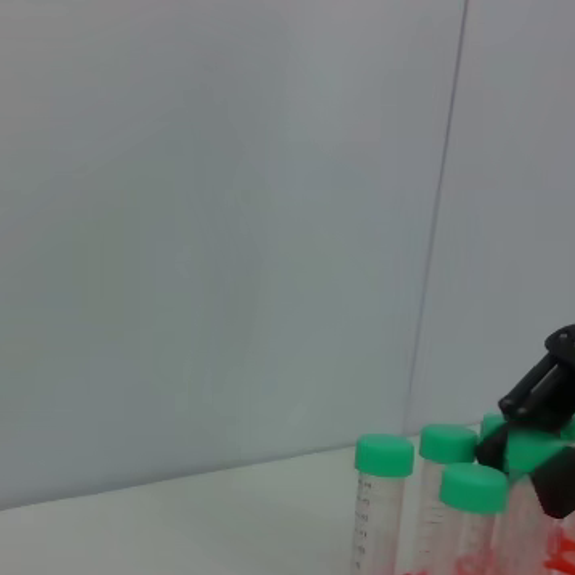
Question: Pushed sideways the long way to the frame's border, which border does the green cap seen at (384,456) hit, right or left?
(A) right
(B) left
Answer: B

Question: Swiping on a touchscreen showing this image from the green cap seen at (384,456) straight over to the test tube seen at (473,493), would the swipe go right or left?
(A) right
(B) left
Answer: A

